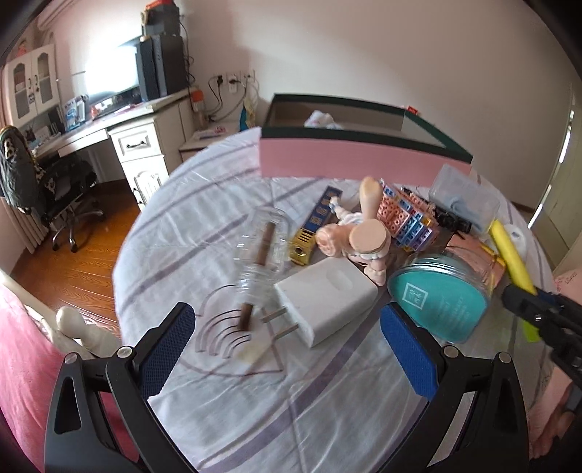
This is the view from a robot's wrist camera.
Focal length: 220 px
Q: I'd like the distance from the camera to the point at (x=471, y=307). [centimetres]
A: 8.8 centimetres
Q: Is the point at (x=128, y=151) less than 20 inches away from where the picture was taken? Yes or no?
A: No
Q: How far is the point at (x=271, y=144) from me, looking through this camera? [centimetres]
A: 22.0 centimetres
